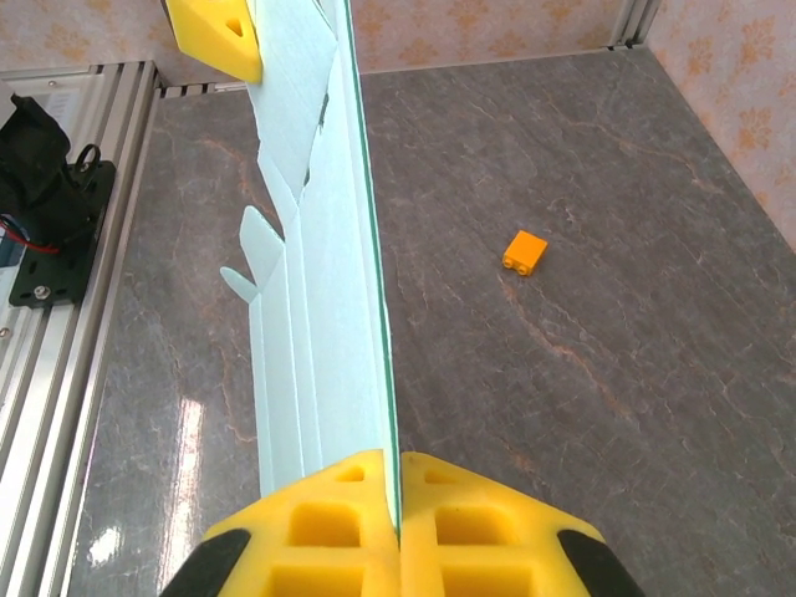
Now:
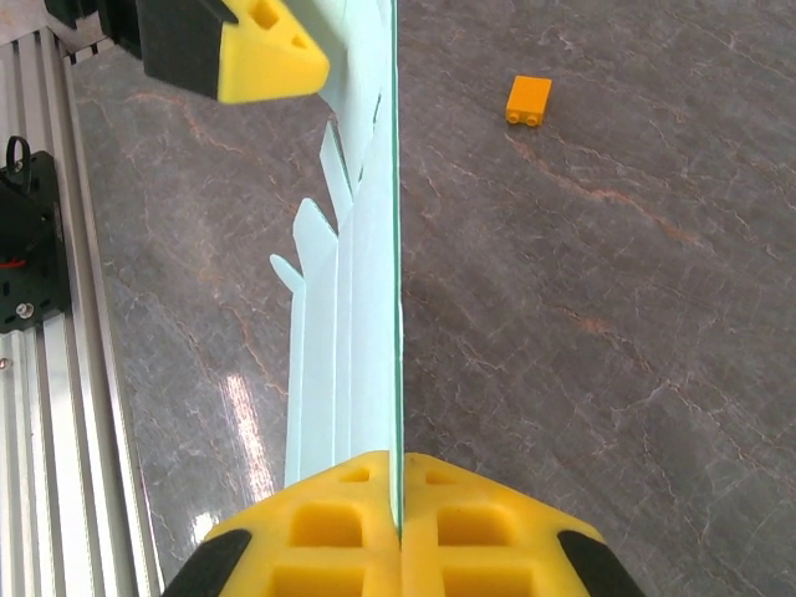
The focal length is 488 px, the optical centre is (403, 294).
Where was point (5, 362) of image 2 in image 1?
[6, 332]
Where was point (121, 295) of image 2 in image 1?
[129, 305]
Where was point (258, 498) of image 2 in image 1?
[185, 524]
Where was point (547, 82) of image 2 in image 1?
[543, 243]
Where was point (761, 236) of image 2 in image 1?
[681, 429]
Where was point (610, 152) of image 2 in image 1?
[578, 317]
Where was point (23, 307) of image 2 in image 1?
[41, 289]
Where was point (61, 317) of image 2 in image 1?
[70, 308]
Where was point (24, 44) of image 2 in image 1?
[128, 68]
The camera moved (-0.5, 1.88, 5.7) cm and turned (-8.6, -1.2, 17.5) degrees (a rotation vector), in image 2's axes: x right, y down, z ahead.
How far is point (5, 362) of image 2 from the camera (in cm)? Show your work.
Same point in image 1: (6, 332)
Lens distortion: small
With the camera's turn undone = (6, 332) rotated by (8.6, 1.2, -17.5) degrees = (47, 372)
Disparity in x = 47 - 5 = 42 px
Pixels from centre = 47 - 403 = -356 px
Depth = (focal length * move right - pixels from centre * move ahead) / disparity = (488 * (-0.5) - (-356) * 5.7) / 42 = (-244 - (-2029.2)) / 42 = 1785.2 / 42 = 42.5 cm
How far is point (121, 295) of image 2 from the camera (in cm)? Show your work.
Same point in image 1: (129, 305)
Lens distortion: small
With the camera's turn undone = (129, 305) rotated by (8.6, 1.2, -17.5) degrees = (148, 312)
Disparity in x = 148 - 121 = 27 px
Pixels from centre = 148 - 403 = -255 px
Depth = (focal length * move right - pixels from centre * move ahead) / disparity = (488 * (-0.5) - (-255) * 5.7) / 27 = (-244 - (-1453.5)) / 27 = 1209.5 / 27 = 44.8 cm
